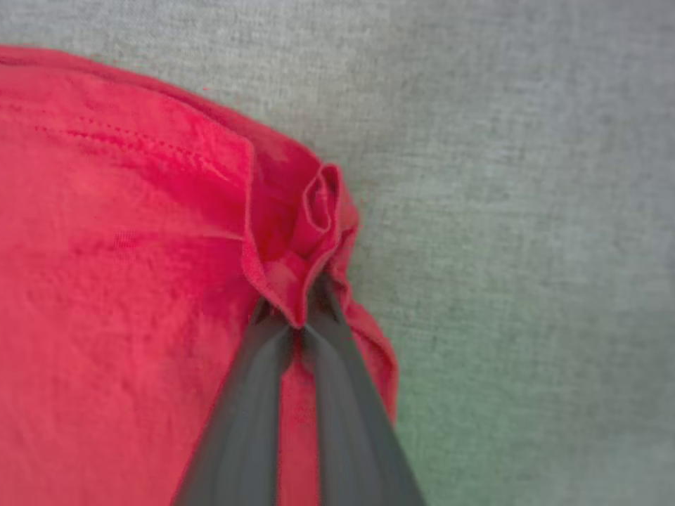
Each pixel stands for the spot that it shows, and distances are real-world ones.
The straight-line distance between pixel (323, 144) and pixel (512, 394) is 9.1 cm.
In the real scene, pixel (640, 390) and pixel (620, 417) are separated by 1.0 cm, point to point.
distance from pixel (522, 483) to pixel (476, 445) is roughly 2.1 cm
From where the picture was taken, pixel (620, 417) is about 10.8 cm away.
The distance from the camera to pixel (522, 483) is 11.0 cm.
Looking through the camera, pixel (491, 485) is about 10.9 cm away.
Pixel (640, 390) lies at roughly 10.5 cm from the camera.
